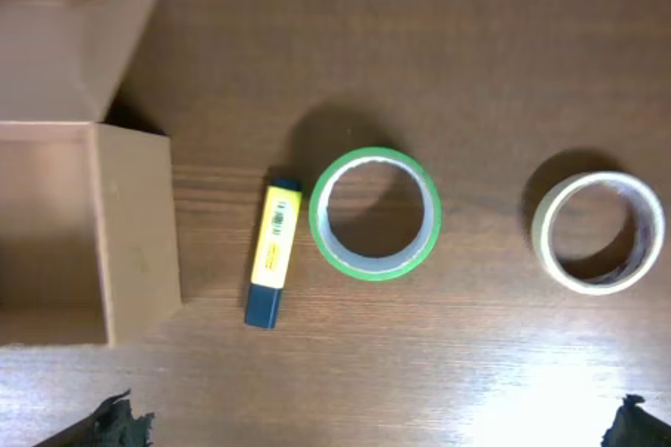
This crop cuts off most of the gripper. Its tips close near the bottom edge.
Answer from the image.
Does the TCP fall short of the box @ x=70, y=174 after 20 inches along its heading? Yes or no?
No
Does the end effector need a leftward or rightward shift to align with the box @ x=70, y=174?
Left
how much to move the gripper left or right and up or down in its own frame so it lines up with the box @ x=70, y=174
9.4 inches to the left / 1.1 inches down
